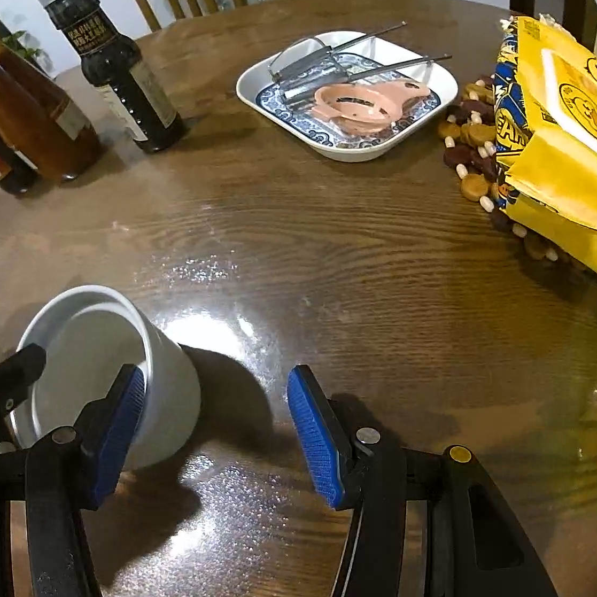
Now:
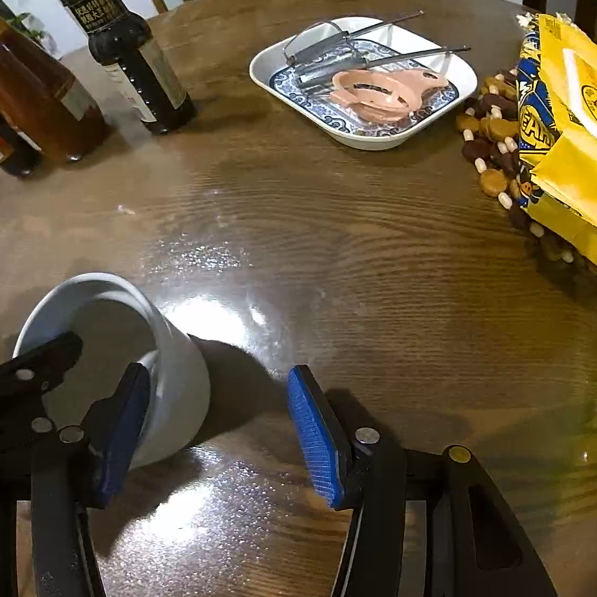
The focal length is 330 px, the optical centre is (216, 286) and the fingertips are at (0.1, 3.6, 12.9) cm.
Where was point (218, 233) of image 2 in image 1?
[207, 247]
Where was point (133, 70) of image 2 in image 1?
[125, 91]
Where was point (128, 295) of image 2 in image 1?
[119, 306]
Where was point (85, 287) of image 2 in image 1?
[78, 299]
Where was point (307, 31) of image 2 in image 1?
[291, 48]
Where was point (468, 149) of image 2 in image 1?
[450, 156]
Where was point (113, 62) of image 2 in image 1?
[105, 83]
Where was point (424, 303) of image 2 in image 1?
[407, 308]
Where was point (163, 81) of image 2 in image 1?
[153, 101]
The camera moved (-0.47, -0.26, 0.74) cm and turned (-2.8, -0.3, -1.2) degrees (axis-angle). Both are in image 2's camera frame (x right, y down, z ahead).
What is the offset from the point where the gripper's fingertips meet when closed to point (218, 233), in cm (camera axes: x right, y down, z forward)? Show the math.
In image 1: (207, 247)
Lens distortion: small
With the camera's turn undone = (207, 247) rotated by (2.8, 0.3, 1.2) degrees = (210, 230)
Shift in x = 210 - 218 = -8 px, too small to triangulate
Depth by eye ≈ 18.8 cm
Right of the camera = (x - centre x) * depth / focal length = (218 - 216) * 18.8 / 330 = 0.1 cm
Down from the camera = (y - centre y) * depth / focal length = (233 - 286) * 18.8 / 330 = -3.0 cm
From the fingertips = (right, down, depth) - fingertips = (0.1, -3.0, 18.8) - (0.1, 3.6, 12.9) = (0.0, -6.6, 5.9) cm
Is that point where the fingertips would close? no
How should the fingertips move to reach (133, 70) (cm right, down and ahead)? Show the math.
In image 1: (125, 91)
Lens distortion: too large to triangulate
Depth by eye ≈ 18.3 cm
Right of the camera ≈ -5.6 cm
Down from the camera ≈ -14.5 cm
From the fingertips = (right, down, depth) - fingertips = (-5.6, -14.5, 18.3) - (0.1, 3.6, 12.9) = (-5.7, -18.1, 5.4) cm
Is that point where the fingertips would close? no
